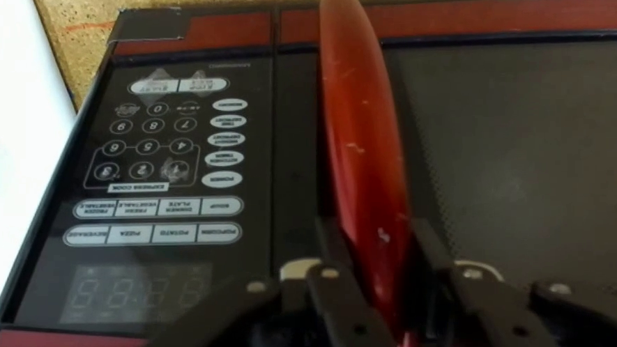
Input: How far are the point at (x=160, y=152) and the point at (x=535, y=105) from each other in mm?
Output: About 183 mm.
Input: Kindly provide the distance between the red handle @ (x=360, y=125) and the point at (x=612, y=8). [mm]
Output: About 221 mm.
Input: Along the viewing direction, how far away is the point at (x=514, y=96) in mm?
Output: About 263 mm.
